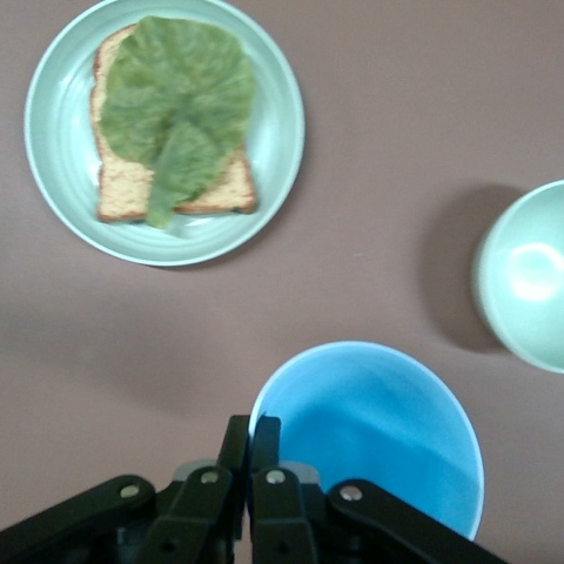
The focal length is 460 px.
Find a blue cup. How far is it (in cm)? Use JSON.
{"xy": [366, 414], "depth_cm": 18.7}
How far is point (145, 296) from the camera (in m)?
0.355
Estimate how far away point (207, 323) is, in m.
0.357
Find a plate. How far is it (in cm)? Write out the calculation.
Pixel: (62, 155)
Opposite edges: (25, 133), (303, 133)
Apparent span = 303 - 25 = 278 px
True span ≈ 19.9 cm
Depth = focal length * true span / apparent span = 460 * 19.9 / 278 = 32.9 cm
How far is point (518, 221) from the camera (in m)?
0.341
